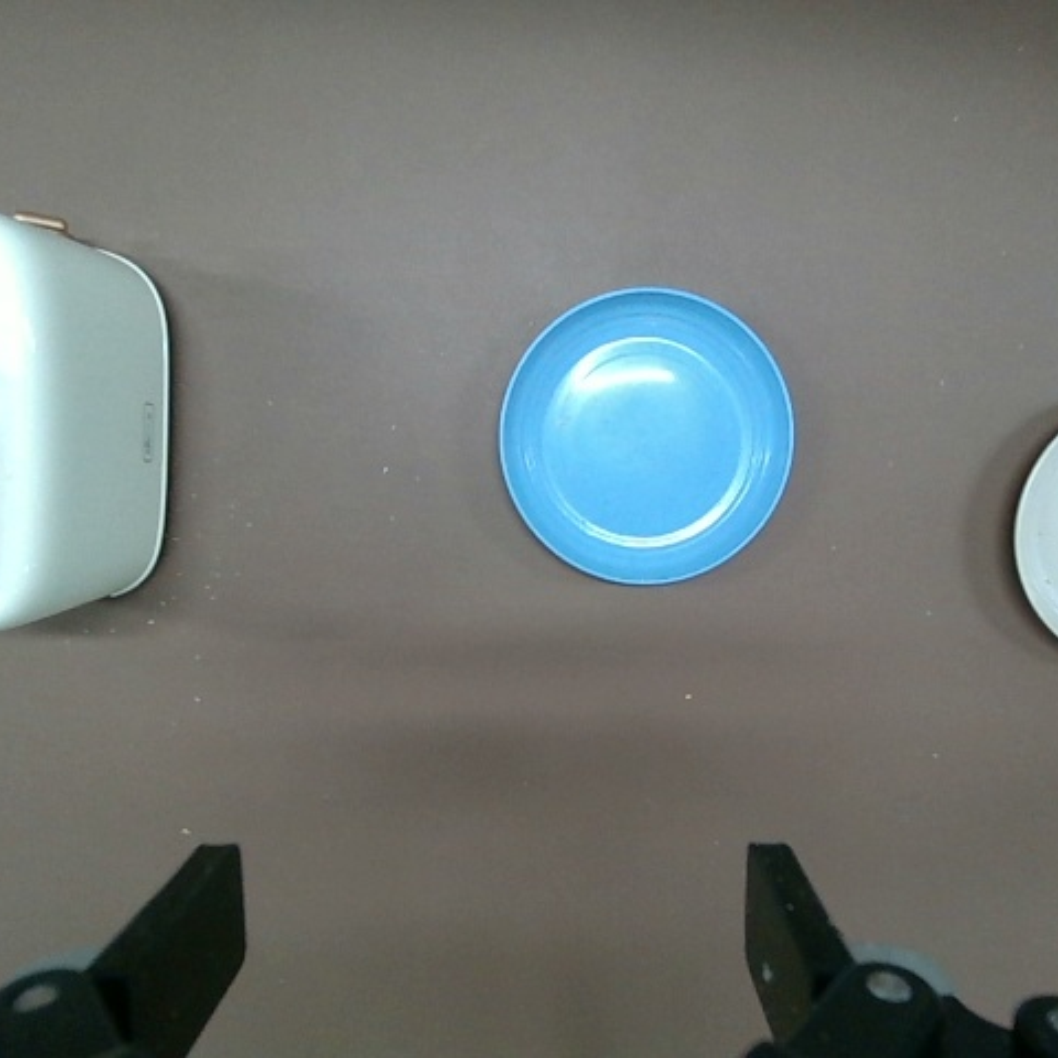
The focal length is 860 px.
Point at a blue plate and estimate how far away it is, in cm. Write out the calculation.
Pixel: (644, 417)
Opposite edges: (646, 289), (646, 583)
Size in the image = 583 - 289 = 294 px
True size ≈ 19.9 cm
Depth = focal length · true size / size in the image = 860 · 19.9 / 294 = 58.2 cm
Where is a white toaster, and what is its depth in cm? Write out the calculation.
Pixel: (62, 320)
Opposite edges: (4, 217), (4, 627)
Size in the image = 627 - 217 = 410 px
True size ≈ 21.1 cm
Depth = focal length · true size / size in the image = 860 · 21.1 / 410 = 44.3 cm
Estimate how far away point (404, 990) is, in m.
0.644
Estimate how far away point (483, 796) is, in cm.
62.7
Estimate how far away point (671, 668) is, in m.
0.620
